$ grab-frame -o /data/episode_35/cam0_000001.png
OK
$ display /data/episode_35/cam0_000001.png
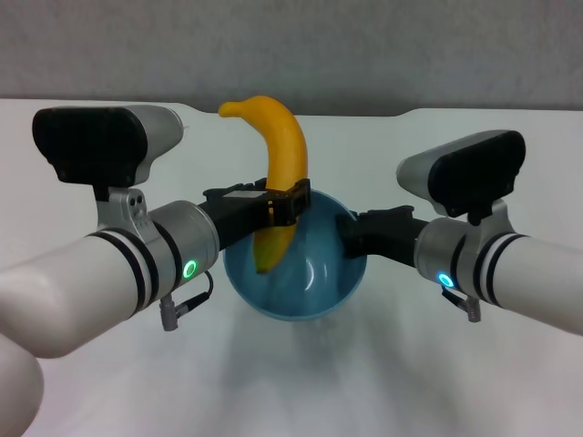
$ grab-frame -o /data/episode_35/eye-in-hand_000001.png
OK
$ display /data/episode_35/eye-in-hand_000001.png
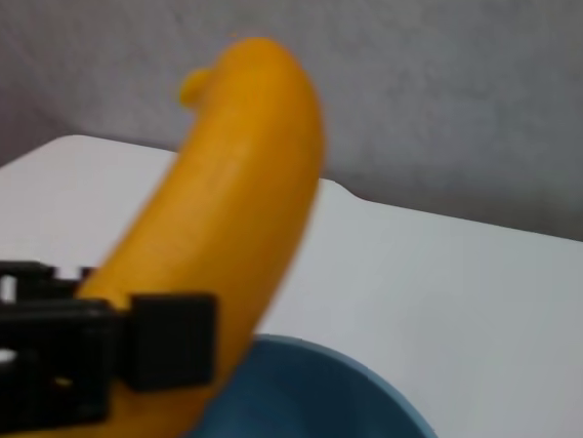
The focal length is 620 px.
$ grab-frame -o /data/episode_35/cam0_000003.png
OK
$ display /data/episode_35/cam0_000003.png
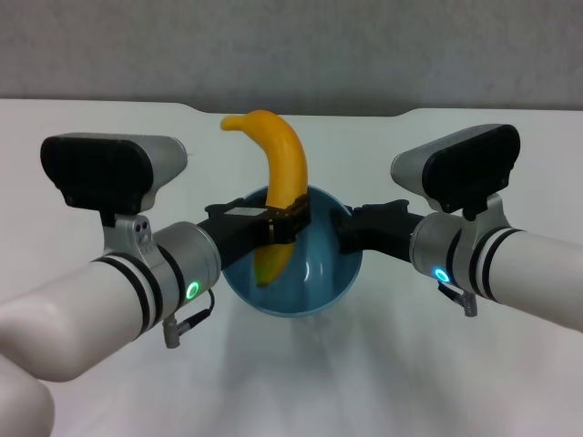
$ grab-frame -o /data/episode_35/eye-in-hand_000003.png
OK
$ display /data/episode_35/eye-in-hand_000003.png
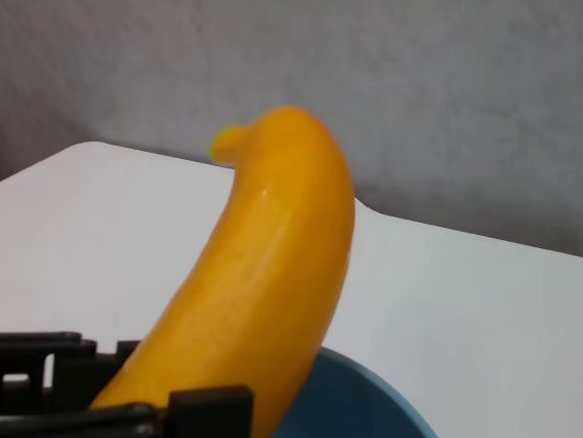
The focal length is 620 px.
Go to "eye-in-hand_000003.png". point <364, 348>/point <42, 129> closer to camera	Point <364, 348>.
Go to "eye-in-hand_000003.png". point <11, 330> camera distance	505 millimeters.
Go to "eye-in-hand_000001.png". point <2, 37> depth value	827 millimeters.
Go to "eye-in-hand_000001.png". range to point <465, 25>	483 millimeters.
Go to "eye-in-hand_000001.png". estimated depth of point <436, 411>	366 millimeters.
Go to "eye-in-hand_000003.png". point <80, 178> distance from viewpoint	754 millimeters.
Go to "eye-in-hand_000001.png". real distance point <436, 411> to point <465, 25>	294 millimeters.
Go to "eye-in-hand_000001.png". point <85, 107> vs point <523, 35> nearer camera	Point <523, 35>.
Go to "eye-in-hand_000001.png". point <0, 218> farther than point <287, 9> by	99 millimeters.
